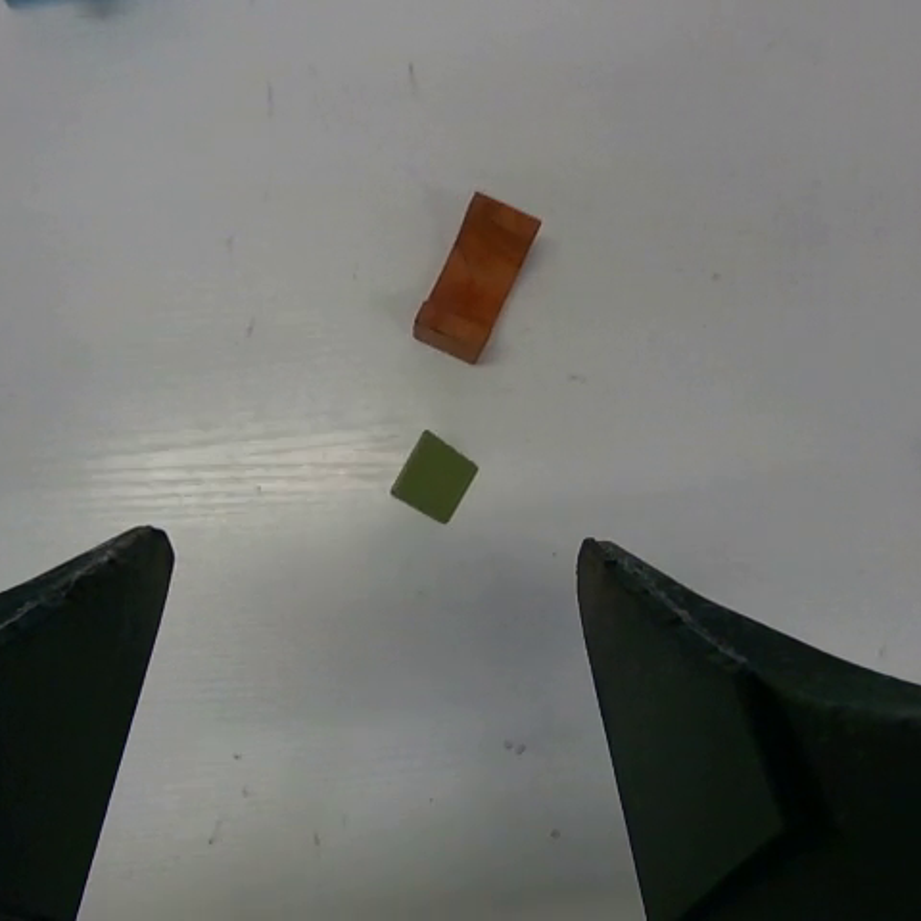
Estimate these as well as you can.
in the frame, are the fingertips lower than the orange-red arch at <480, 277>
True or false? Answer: True.
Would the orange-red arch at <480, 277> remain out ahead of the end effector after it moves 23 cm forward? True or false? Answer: False.
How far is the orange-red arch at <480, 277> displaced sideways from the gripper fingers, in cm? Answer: Something like 3.9 cm to the right.
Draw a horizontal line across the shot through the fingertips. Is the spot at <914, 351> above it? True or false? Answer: True.
